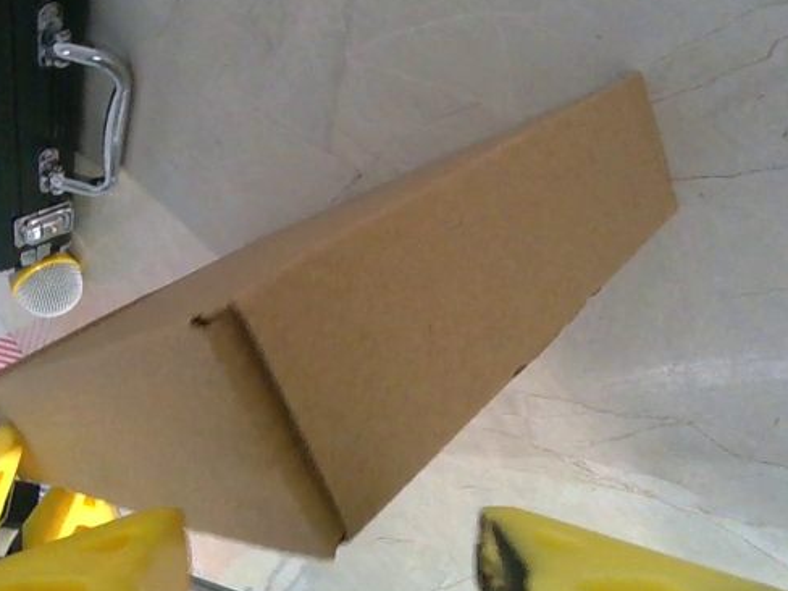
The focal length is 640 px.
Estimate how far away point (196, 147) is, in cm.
31.5
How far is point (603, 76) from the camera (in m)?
0.172
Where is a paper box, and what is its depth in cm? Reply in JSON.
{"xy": [362, 346], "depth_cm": 9.8}
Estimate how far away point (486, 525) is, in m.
0.088
